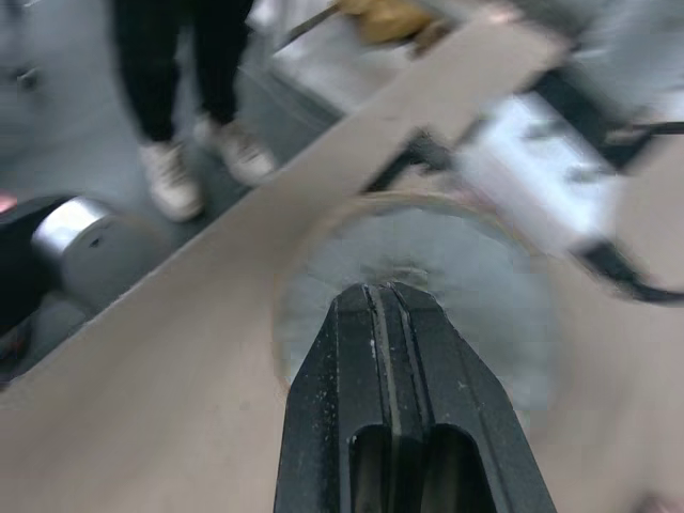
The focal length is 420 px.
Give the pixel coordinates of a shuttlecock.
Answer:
(320, 279)

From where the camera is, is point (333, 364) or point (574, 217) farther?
point (574, 217)

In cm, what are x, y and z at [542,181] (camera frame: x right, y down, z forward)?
(5.8, -2.2, 12.0)

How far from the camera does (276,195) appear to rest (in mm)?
266

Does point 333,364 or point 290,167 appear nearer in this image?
point 333,364

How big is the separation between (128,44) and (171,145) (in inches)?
8.33

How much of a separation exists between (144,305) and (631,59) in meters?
0.23

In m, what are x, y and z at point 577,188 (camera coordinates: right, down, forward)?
(0.070, -0.021, 0.123)

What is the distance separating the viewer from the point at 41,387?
0.626 ft

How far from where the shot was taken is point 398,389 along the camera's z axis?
0.06 m

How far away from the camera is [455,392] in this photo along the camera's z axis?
61 millimetres

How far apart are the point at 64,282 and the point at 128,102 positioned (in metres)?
0.70

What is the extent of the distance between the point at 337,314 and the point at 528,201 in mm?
73

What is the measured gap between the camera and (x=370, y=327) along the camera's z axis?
2.84 inches

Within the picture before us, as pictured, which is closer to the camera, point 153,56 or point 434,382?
point 434,382

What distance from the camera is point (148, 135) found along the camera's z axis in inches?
35.52

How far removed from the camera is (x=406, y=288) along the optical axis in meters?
0.09

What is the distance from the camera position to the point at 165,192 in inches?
37.50
